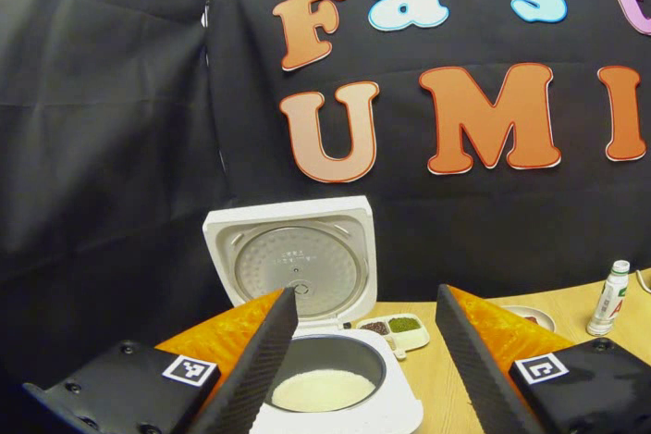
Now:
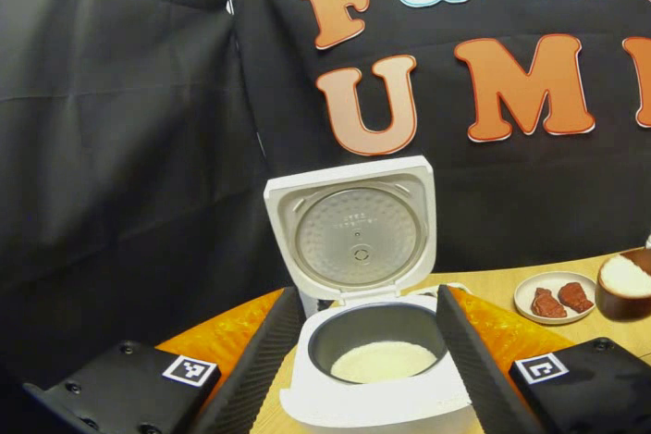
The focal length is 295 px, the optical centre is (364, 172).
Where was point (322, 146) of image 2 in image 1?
[282, 170]
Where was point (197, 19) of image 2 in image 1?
[169, 32]
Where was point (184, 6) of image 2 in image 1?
[158, 18]
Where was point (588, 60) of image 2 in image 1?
[559, 91]
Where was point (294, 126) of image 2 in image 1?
[256, 147]
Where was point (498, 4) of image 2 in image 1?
[470, 29]
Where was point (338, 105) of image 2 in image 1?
[300, 130]
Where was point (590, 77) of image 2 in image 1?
[559, 109]
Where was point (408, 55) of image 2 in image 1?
[371, 82]
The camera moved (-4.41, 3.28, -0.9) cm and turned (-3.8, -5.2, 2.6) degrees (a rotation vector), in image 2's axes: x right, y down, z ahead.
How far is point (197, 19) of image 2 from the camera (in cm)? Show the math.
Match in image 1: (169, 32)
Lens distortion: too large to triangulate
Estimated depth ≈ 79.0 cm
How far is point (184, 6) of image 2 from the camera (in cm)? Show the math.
Match in image 1: (158, 18)
Lens distortion: too large to triangulate
Estimated depth ≈ 72.9 cm
